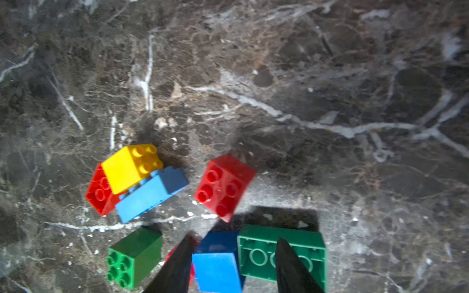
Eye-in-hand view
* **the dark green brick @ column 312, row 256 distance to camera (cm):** 12
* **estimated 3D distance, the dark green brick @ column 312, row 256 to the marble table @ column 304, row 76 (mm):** 125
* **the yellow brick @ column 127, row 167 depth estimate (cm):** 15
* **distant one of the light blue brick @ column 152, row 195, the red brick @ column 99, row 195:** red brick
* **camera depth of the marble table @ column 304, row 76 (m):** 0.13
